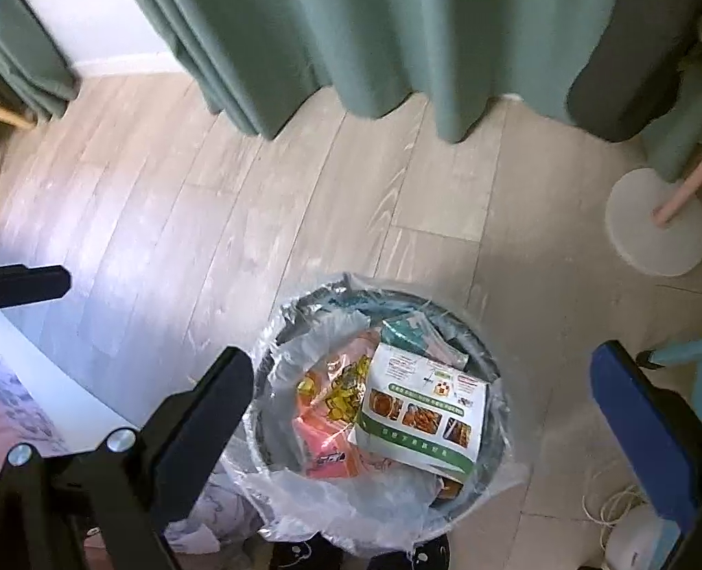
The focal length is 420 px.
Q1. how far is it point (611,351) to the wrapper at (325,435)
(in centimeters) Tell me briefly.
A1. Roughly 31.1 cm in a straight line.

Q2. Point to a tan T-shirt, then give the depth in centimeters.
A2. I can't find the tan T-shirt in this picture.

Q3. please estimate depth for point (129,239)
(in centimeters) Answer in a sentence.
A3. Its depth is about 83.9 cm.

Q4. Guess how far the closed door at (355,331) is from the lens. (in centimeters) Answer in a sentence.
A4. The camera can't see the closed door from here.

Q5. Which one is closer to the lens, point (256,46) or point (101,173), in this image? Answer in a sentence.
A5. Point (256,46) is in front.

